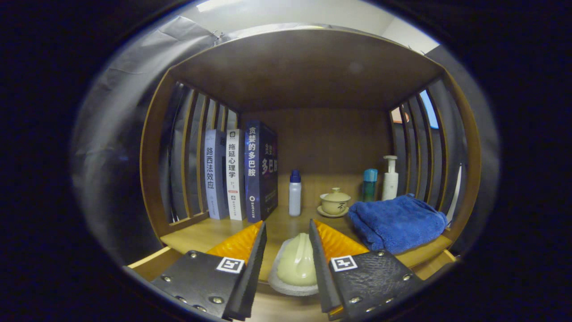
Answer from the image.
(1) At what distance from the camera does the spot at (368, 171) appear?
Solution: 13.8 in
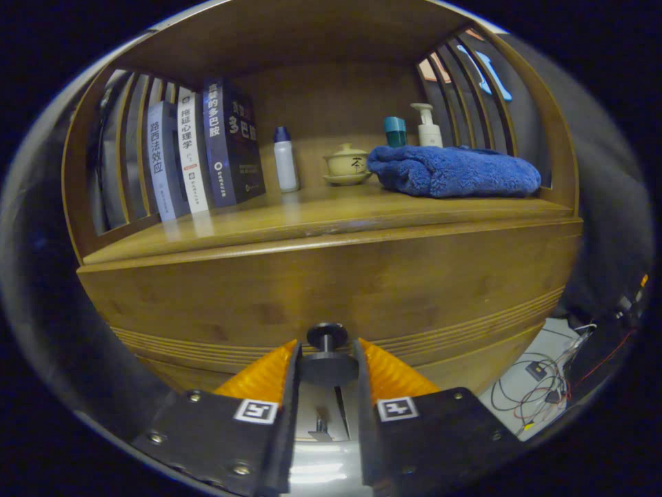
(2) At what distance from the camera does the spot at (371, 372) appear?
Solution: 3.7 in
